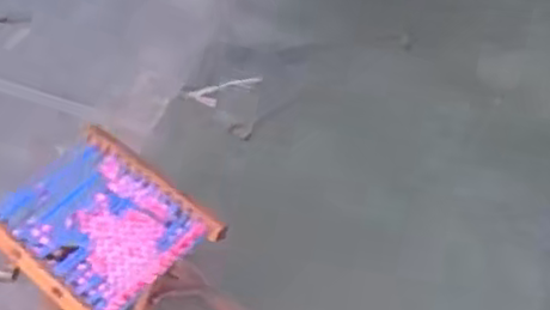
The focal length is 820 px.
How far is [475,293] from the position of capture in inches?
53.30

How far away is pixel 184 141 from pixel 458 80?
55.9 centimetres

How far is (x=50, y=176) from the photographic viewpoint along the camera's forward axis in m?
1.254

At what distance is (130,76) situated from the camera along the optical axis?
174.2cm

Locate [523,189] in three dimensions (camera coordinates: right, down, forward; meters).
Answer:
(0.447, 0.063, 1.469)

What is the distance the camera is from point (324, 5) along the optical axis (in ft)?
5.829

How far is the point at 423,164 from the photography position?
5.028 feet

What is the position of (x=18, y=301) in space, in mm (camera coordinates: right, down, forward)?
(-452, 258, 1446)

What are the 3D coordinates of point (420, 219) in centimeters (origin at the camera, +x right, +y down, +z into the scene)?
(25.8, 11.5, 144.7)

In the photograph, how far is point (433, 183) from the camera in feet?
4.913

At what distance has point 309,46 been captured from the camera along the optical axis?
172.2 cm

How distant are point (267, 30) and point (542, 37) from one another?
1.871ft

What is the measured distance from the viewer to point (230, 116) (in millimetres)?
1638

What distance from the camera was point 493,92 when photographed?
162.9 cm

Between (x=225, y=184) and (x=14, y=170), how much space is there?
17.23 inches

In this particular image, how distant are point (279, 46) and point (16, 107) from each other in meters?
0.557

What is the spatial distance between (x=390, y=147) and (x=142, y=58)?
575mm
